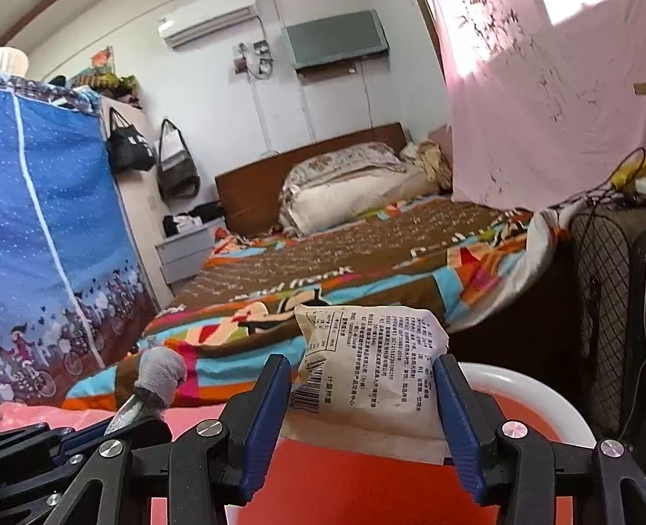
Compared with the snack packet located at (377,364), is the spot at (155,249) closer to the camera? Answer yes or no. no
How far away does the spot at (228,114) sit from the point where this was shot, in feet? Answer in a sentence. It's roughly 7.9 feet from the lens.
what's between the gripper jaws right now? A whitish packet with printed text
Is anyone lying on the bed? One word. No
Of the two, the spot at (365,17) and the spot at (490,83), which is closest to the camera? Tell me briefly. Looks like the spot at (490,83).
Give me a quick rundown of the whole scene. It's a bedroom with a wooden-headboard bed under a colourful patterned cover, an air conditioner high on the white wall, and a blue patterned cover hanging on the left. Two dark bags hang near a small grey drawer unit, and a pink cloth hangs at the upper right. In the foreground, black jaws with blue pads are around a printed packet above a red and white surface.
